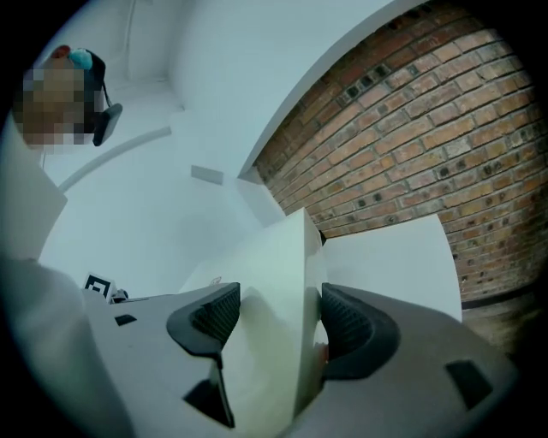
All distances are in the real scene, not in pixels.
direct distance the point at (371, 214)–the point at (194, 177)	114.1cm
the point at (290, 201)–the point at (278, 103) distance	57.0cm
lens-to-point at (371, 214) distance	53.6cm
